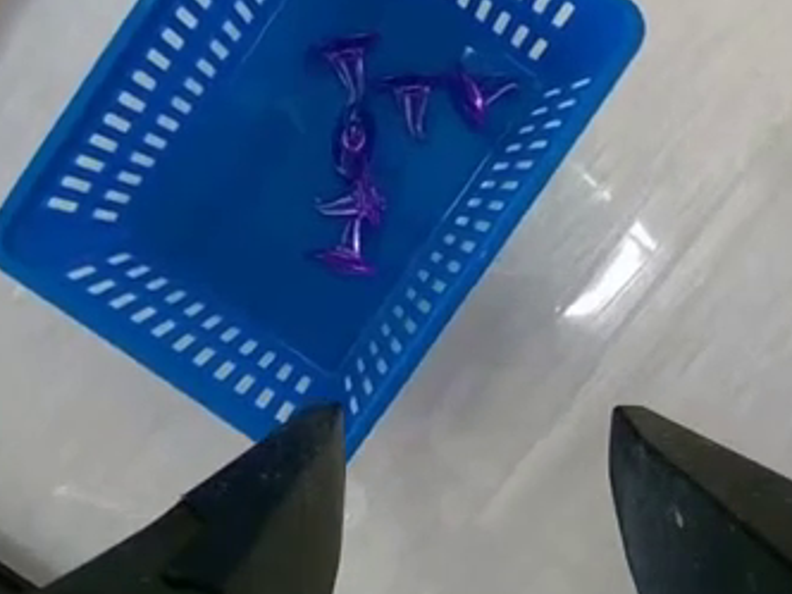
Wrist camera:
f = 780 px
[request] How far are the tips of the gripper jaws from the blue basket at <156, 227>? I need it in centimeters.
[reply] 17.5 cm
